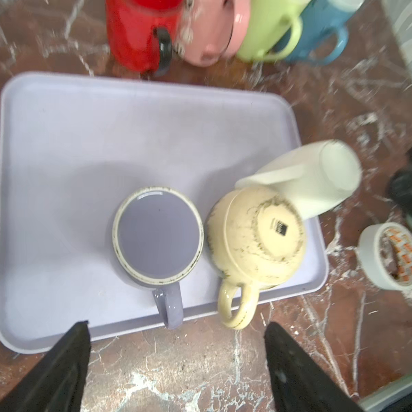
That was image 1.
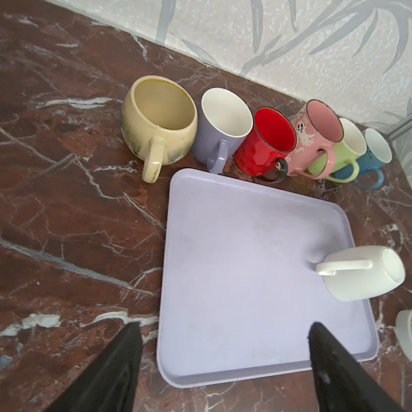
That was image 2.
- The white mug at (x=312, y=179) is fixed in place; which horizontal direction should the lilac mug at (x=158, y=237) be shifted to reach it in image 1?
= right
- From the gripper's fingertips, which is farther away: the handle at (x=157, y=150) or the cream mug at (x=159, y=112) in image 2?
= cream mug
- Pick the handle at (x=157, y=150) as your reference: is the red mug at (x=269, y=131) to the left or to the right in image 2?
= right
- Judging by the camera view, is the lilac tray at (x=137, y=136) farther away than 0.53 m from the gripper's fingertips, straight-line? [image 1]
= nope
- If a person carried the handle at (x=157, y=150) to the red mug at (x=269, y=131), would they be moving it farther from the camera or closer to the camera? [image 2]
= farther
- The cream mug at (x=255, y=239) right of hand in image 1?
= yep
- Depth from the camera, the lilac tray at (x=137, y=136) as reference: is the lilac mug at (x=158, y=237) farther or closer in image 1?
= closer
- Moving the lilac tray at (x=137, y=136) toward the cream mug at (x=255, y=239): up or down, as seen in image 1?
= down
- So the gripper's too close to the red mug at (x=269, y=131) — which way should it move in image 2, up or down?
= down
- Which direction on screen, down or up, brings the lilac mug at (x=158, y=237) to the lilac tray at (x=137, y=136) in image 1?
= up
